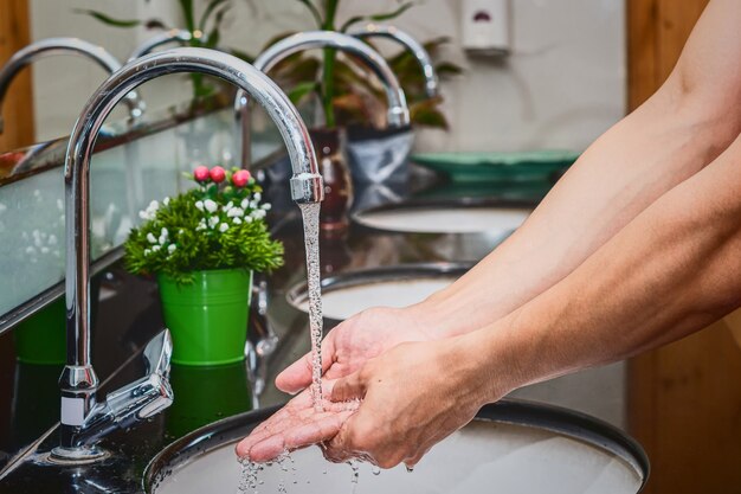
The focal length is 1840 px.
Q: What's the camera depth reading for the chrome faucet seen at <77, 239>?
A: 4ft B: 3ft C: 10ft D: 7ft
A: A
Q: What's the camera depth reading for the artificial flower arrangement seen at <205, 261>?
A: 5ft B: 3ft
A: A
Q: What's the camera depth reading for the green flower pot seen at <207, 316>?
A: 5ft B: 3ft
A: A
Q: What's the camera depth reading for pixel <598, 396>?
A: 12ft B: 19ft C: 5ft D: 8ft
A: C
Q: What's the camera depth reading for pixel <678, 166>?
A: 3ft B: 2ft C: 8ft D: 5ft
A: D
